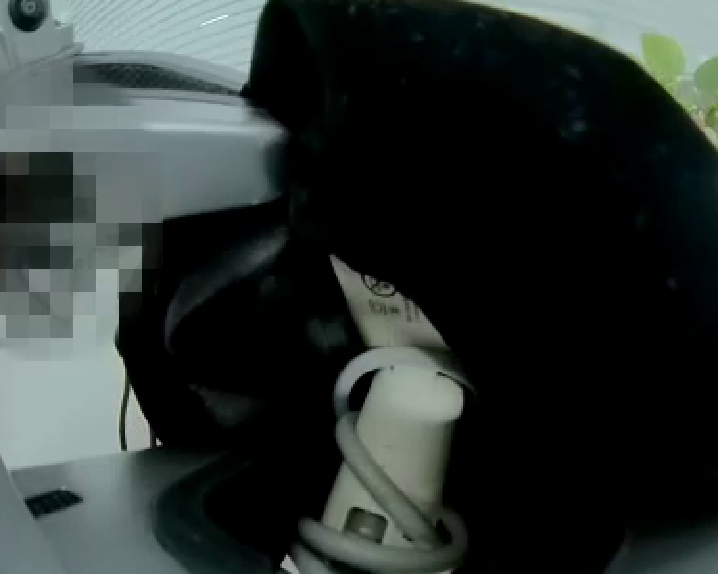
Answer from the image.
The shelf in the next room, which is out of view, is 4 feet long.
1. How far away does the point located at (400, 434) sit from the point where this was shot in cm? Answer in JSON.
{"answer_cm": 7.9}
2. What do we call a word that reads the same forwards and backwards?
It is called a palindrome.
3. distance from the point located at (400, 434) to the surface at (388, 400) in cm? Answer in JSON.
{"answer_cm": 1.1}
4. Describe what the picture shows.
A pale object with a cord looped around it is seen close up between large black shapes, with part of the view on the left pixelated.
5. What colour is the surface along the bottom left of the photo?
The surface there is grey.
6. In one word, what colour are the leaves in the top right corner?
Green
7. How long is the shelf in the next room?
4 feet
